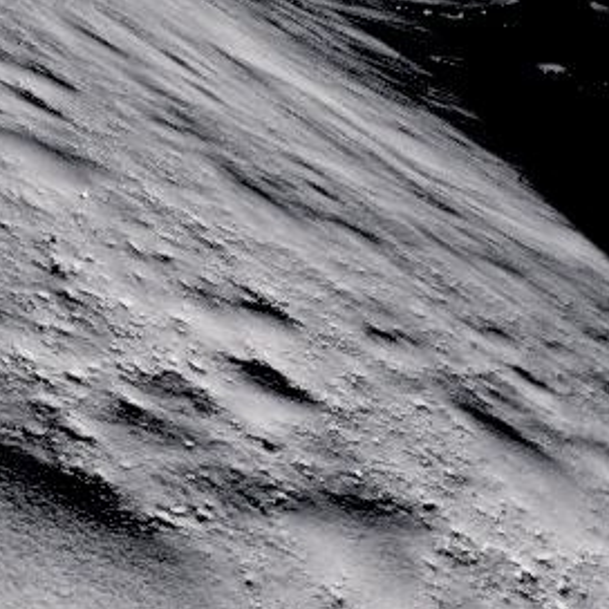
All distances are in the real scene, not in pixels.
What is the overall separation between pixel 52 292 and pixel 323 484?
1.97 metres

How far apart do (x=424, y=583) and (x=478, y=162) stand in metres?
18.1

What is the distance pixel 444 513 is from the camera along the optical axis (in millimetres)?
4572

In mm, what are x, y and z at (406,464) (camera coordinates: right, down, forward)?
(728, 1108, 4882)

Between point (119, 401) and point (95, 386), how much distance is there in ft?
0.49

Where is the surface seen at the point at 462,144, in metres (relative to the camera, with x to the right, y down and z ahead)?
(4.92, -4.89, 21.46)

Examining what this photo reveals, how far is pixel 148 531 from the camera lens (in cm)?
326

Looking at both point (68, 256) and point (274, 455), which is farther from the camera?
point (68, 256)

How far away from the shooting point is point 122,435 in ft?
12.2

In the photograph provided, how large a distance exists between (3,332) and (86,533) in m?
1.35

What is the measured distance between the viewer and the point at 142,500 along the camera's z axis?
3.40 meters

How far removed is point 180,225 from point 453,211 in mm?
9076

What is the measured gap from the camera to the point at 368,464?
4628mm

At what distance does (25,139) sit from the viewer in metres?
6.35

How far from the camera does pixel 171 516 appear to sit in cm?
340

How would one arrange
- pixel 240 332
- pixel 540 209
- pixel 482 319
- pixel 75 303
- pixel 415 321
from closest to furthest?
1. pixel 75 303
2. pixel 240 332
3. pixel 415 321
4. pixel 482 319
5. pixel 540 209

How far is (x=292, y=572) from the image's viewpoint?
345 centimetres

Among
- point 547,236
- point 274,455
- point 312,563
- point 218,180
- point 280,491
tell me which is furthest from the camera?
point 547,236

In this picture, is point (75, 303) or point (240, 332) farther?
point (240, 332)

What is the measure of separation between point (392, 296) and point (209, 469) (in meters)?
4.48

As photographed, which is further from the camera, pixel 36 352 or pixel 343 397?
pixel 343 397

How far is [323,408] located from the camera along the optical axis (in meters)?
4.97

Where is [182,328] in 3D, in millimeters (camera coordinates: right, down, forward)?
(-769, 160, 4948)
